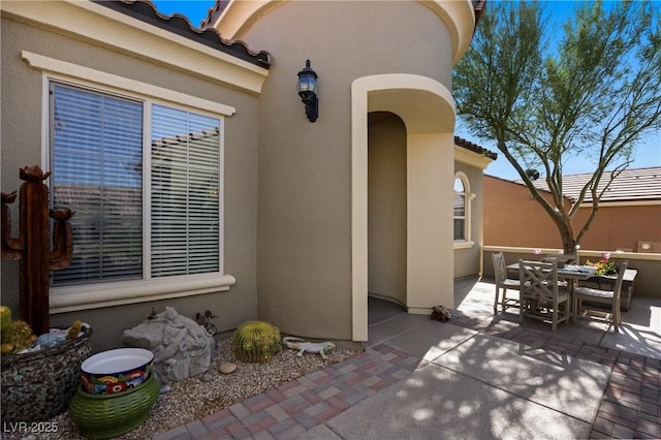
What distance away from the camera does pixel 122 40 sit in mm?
3881

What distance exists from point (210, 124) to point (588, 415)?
589cm

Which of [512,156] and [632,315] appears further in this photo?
[512,156]

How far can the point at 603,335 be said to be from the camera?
5.07 meters

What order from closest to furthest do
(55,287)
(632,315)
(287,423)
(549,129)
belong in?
1. (287,423)
2. (55,287)
3. (632,315)
4. (549,129)

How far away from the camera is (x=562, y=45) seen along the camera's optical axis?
7523mm

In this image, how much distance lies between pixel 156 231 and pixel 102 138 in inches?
53.2

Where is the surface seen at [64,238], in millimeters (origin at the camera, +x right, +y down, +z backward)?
(-2866, 195, -3258)

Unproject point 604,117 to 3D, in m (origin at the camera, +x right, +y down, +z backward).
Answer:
(6.91, -2.59, -7.61)

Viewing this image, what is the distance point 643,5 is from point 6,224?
12.0m

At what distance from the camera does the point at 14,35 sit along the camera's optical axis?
3357 millimetres

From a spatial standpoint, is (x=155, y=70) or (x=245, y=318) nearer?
(x=155, y=70)

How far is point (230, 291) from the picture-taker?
491 centimetres

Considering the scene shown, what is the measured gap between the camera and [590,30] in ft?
23.5

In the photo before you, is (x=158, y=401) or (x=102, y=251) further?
(x=102, y=251)

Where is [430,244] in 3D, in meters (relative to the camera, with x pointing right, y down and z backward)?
(2.08, 0.51, -6.31)

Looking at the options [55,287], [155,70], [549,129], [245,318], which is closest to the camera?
[55,287]

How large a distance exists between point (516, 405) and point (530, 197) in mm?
15576

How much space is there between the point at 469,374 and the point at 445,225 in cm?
311

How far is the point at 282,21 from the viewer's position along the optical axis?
495cm

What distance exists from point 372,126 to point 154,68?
4730 millimetres

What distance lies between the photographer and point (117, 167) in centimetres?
398

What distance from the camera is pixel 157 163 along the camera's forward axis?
4289mm
